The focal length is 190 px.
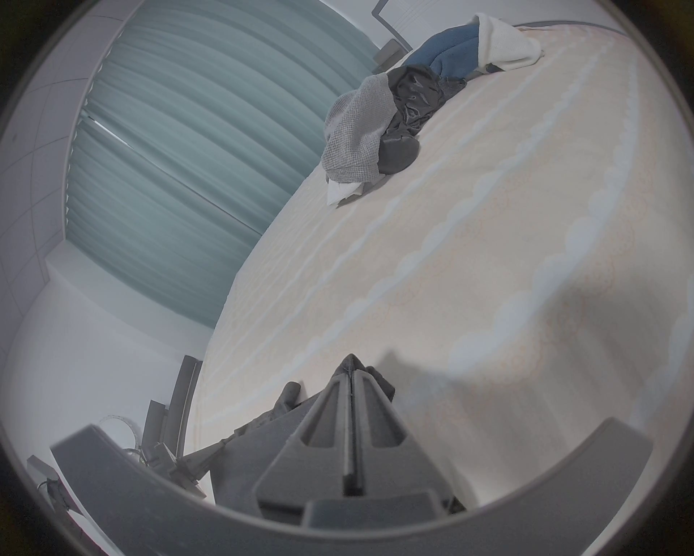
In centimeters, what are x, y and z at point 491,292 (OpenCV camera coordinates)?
(7.6, 0.7, 8.3)

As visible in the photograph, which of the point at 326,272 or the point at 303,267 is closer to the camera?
the point at 326,272

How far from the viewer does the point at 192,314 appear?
191.2 centimetres

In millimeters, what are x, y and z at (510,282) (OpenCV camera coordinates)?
(84, 2, 77)

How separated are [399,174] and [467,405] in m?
0.241

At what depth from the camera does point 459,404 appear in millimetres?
70

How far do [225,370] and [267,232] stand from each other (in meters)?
0.911

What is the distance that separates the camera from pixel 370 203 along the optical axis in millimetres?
231

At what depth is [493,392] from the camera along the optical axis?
0.203 ft

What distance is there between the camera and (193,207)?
1.226 meters

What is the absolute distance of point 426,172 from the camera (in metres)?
0.174

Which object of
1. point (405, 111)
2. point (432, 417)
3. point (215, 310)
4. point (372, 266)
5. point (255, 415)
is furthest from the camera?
point (215, 310)

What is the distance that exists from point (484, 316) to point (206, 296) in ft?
7.748

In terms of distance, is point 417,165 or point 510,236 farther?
point 417,165

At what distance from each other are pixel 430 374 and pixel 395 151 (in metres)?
0.240

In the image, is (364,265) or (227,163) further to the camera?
(227,163)

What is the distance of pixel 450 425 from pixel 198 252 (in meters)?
2.033

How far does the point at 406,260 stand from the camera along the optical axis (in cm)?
14.1

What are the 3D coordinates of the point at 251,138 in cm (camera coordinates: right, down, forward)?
(-67.2, -98.7, 104.1)

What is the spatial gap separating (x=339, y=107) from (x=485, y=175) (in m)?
0.265

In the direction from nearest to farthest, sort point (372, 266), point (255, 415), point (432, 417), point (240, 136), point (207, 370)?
point (432, 417)
point (372, 266)
point (255, 415)
point (207, 370)
point (240, 136)

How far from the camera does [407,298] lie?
0.124 m

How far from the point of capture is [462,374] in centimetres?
7.6
